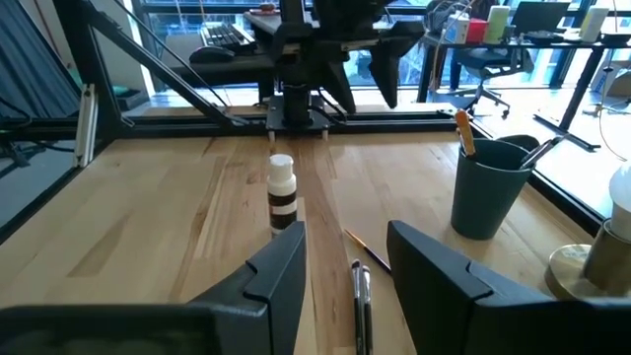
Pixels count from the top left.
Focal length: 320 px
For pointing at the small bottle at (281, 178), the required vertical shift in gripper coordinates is down.
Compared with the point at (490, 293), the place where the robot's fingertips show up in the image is higher.
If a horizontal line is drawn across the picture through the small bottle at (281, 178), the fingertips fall below it.
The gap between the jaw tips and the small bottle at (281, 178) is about 25 centimetres.
